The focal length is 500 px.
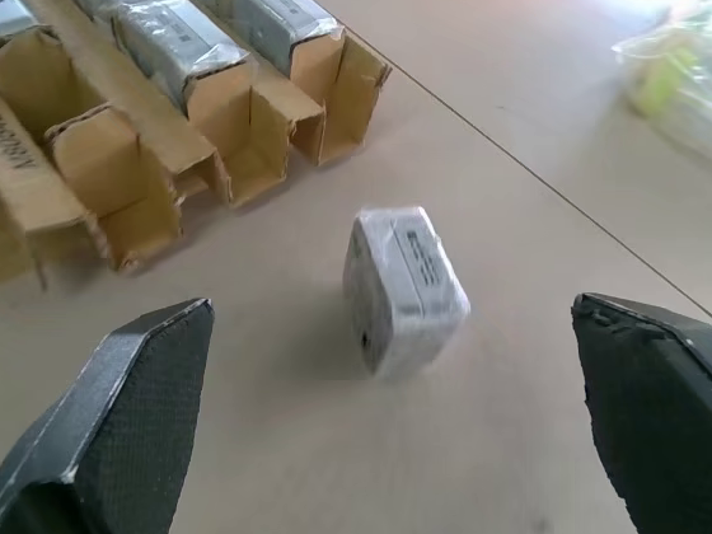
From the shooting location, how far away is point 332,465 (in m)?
0.140

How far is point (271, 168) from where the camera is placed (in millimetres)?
196

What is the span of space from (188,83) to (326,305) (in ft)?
0.293

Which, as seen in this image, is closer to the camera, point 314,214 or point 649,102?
point 314,214

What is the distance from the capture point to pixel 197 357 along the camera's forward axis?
0.299ft

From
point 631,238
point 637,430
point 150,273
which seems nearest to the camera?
point 637,430

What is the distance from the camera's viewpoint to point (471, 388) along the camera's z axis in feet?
0.509

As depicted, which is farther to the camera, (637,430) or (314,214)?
(314,214)

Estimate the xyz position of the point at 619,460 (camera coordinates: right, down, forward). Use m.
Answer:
(0.043, 0.031, 0.081)

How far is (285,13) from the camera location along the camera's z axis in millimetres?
196

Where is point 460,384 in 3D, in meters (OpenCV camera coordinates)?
(0.032, 0.036, 0.156)

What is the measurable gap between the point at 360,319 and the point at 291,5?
0.129m

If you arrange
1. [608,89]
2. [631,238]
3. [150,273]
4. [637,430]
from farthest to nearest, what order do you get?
[608,89] > [631,238] > [150,273] > [637,430]

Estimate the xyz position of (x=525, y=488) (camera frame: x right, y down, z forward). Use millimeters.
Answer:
(47, 61, 138)

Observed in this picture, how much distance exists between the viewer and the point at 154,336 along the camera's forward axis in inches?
2.93

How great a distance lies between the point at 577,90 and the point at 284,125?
0.174 metres

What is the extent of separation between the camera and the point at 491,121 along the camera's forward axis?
24.4 centimetres

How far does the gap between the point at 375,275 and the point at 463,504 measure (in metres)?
0.068

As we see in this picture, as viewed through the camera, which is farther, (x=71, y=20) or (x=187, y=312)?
(x=71, y=20)

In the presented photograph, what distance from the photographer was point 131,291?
0.161 m

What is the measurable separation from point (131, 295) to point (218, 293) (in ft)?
0.090

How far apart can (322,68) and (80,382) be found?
167mm

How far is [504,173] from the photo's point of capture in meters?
0.223
